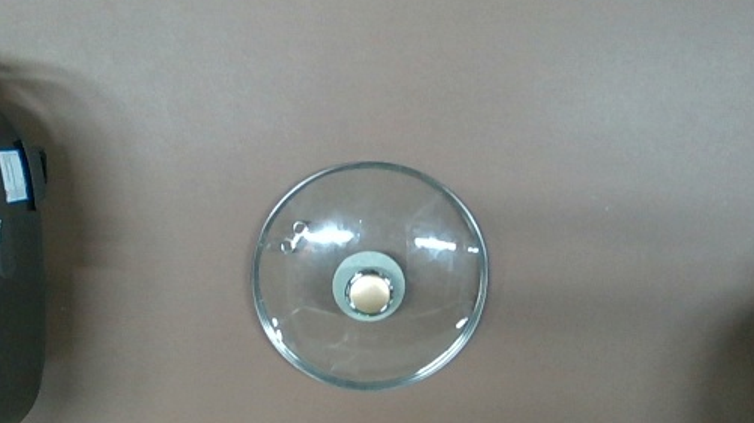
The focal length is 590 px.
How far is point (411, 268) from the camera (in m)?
0.601
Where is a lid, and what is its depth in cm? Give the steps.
Location: (372, 256)
Opposite edges: (253, 276), (486, 276)
Size in the image = 486 - 253 = 233 px
Actual size ≈ 24.0 cm
Depth = focal length × actual size / size in the image = 590 × 24.0 / 233 = 60.8 cm
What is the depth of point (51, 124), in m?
0.584
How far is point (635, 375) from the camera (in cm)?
61.9
